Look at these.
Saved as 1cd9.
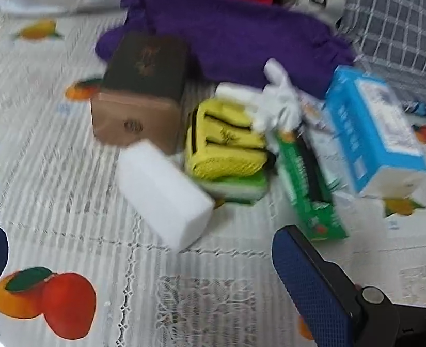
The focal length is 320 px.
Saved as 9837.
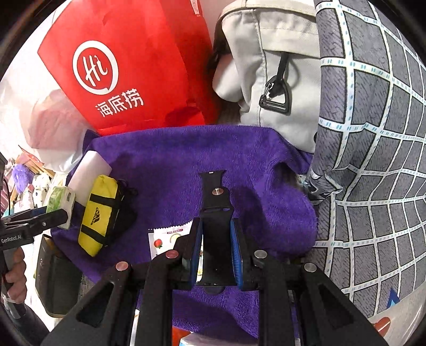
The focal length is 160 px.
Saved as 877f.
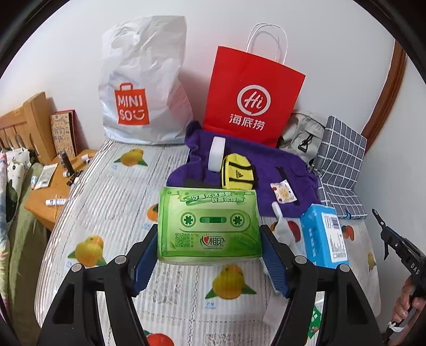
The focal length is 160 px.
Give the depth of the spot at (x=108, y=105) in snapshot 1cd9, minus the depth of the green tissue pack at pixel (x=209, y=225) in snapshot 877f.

159 millimeters

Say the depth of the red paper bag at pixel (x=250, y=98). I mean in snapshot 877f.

355 millimeters

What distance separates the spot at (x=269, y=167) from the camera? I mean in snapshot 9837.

138 millimeters

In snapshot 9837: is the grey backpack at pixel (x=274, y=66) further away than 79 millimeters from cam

yes

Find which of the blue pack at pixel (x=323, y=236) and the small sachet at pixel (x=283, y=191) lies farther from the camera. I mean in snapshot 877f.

the small sachet

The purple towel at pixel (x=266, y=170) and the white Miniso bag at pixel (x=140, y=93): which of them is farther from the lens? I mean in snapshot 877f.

the purple towel

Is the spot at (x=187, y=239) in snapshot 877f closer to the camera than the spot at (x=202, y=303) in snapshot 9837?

yes

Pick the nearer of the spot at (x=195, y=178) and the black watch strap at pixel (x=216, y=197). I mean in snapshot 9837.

the black watch strap at pixel (x=216, y=197)

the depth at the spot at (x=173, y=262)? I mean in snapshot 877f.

92 millimeters

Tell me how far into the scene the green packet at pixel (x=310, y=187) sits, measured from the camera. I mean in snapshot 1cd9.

297 millimeters

